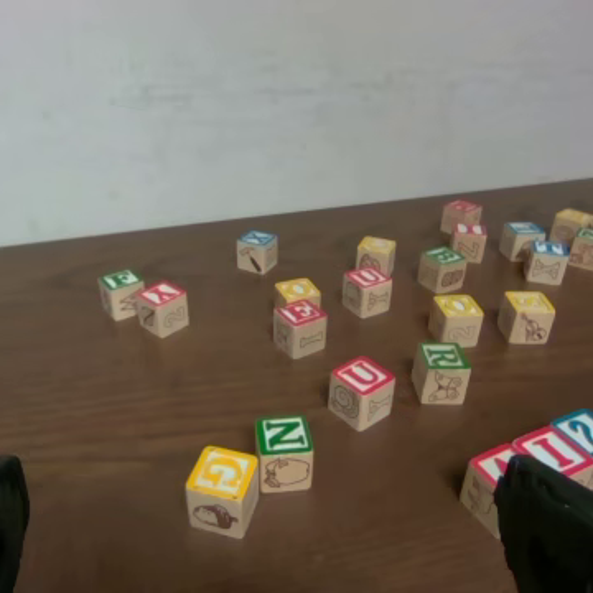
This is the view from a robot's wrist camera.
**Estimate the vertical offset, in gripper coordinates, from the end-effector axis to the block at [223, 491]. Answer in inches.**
down by 5.0

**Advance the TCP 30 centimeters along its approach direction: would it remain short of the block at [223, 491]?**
No.

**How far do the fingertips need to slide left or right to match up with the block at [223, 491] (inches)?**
left by 0.6

